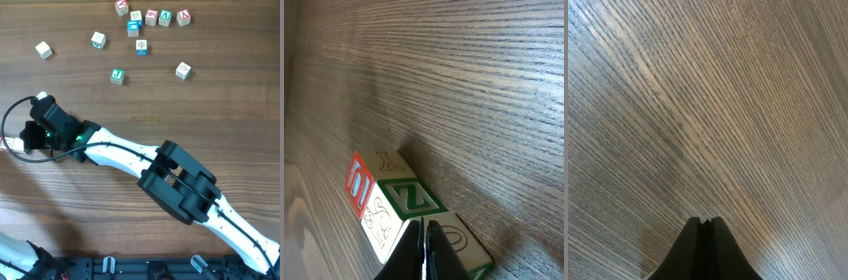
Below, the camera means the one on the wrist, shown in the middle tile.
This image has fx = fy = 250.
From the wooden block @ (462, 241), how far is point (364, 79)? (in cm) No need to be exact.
16
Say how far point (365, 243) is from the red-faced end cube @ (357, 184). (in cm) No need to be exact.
8
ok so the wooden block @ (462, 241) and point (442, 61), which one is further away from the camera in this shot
point (442, 61)
